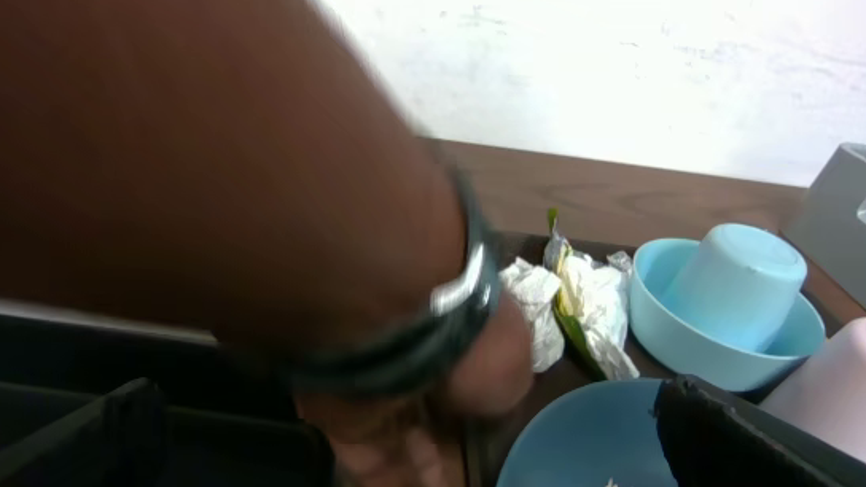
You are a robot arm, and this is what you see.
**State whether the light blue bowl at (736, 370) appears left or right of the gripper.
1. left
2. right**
2

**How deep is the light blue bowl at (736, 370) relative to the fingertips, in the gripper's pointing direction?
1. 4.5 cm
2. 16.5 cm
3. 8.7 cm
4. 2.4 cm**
2

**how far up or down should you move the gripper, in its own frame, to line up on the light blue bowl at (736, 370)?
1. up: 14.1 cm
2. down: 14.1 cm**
2

